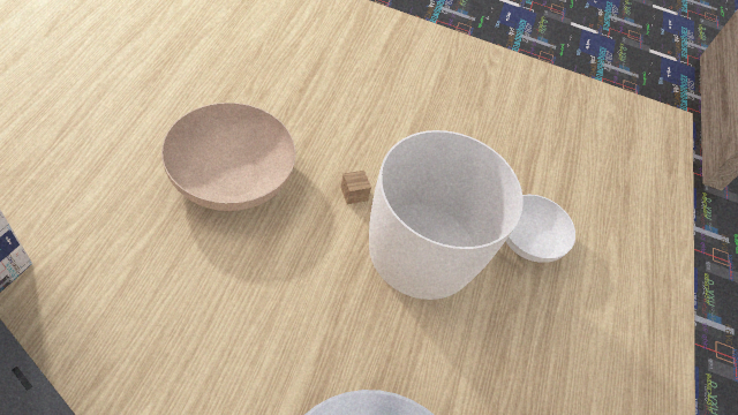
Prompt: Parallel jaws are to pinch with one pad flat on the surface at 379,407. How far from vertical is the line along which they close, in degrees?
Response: 44

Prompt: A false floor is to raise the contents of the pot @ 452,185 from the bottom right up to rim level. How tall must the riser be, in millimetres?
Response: 119

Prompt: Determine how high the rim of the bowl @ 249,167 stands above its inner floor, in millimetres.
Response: 44

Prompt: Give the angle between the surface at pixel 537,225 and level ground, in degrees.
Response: 1

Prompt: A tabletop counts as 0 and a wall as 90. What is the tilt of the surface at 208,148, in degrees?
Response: 26

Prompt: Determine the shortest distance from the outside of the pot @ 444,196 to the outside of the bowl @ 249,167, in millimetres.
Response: 98

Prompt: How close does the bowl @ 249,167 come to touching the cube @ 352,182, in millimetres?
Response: 58

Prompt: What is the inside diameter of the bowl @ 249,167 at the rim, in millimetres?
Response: 141

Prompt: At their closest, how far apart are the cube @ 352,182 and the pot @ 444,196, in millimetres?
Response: 22

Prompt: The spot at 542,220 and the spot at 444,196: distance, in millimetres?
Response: 128

